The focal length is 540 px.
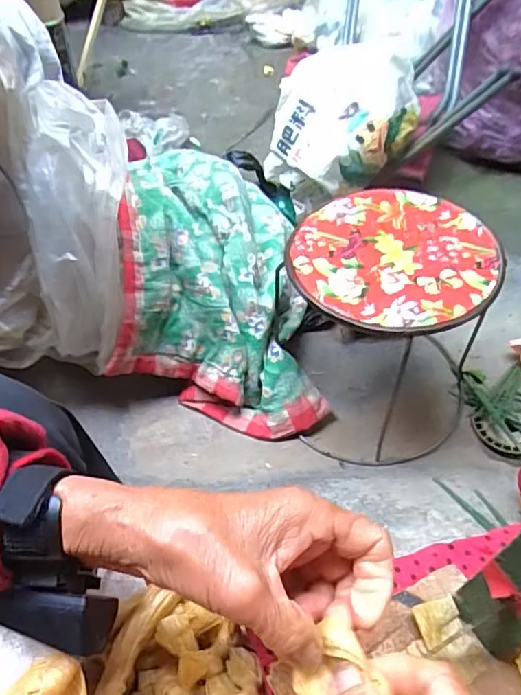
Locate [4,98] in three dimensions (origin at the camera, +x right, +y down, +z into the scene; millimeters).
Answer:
(-354, -336, 756)

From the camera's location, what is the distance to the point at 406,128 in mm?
1151

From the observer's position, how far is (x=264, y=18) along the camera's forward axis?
5.554 ft

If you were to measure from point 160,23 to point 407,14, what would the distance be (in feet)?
2.452

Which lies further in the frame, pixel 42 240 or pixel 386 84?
pixel 386 84

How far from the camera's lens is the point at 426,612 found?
31.3 centimetres

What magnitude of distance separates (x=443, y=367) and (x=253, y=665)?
76.8 cm

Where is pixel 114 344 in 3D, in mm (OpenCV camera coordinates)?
(-234, -1, 851)

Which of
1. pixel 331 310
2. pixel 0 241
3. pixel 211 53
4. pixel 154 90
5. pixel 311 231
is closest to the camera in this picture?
pixel 331 310

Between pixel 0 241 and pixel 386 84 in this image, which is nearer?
pixel 0 241

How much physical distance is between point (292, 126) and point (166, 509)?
103.9 centimetres

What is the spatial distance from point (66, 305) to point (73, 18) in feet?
4.930

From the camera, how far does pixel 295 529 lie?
0.242 metres

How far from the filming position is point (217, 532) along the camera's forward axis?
230 mm

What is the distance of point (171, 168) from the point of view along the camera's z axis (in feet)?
3.617

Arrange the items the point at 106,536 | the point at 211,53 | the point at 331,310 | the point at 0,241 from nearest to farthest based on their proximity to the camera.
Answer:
the point at 106,536
the point at 331,310
the point at 0,241
the point at 211,53

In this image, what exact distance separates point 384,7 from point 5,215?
108.9cm

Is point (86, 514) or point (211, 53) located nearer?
point (86, 514)

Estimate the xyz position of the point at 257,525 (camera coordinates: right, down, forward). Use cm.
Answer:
(-0.2, 8.1, 23.9)

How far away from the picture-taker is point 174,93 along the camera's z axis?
1616 millimetres

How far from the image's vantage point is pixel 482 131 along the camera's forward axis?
133.0cm

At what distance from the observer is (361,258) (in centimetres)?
78.3

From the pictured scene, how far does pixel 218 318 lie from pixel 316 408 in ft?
0.730
